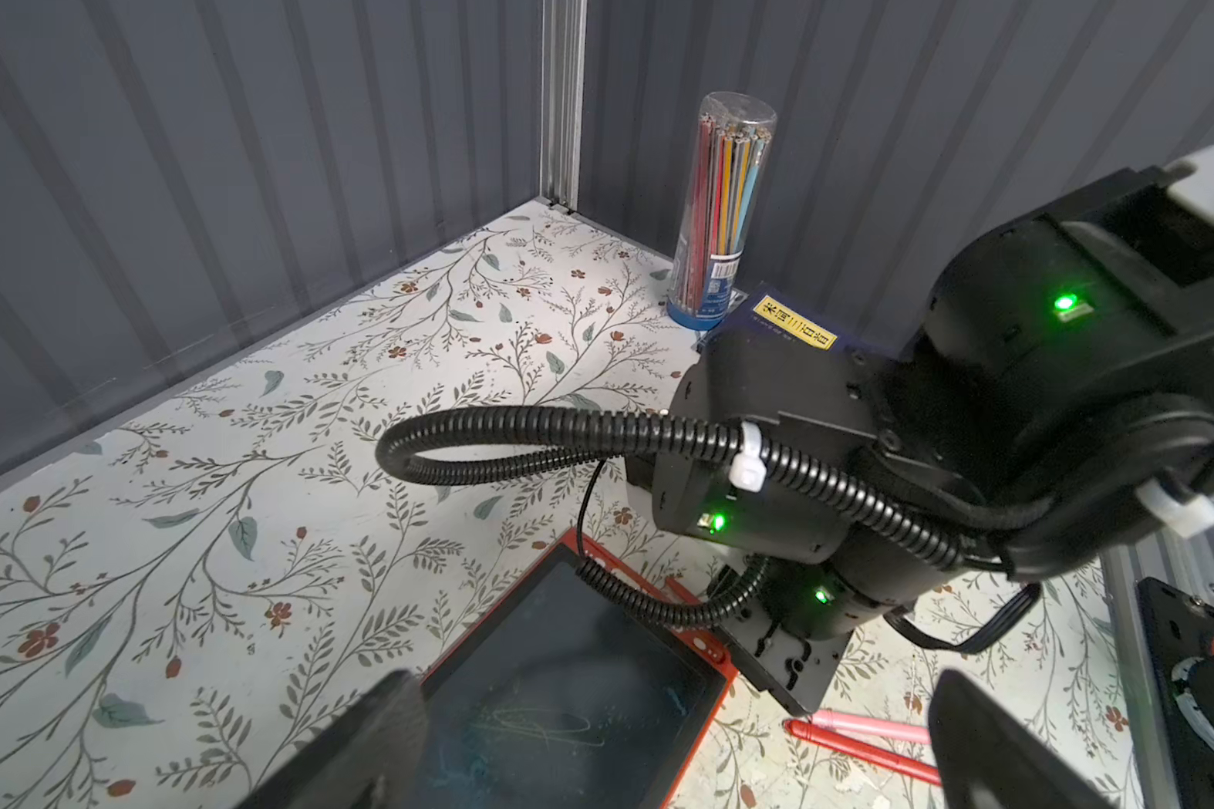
Question: depth check: the pencil tube located at (736, 120) vs the red stylus located at (834, 737), which is farther
Answer: the pencil tube

Question: The pencil tube located at (736, 120) width? (Unit: cm) A rough figure will do.
Answer: approx. 6 centimeters

Question: Can you measure the pencil tube located at (736, 120) to the red stylus located at (834, 737)? (Unit: cm) A rough figure will do.
Answer: approx. 43 centimeters

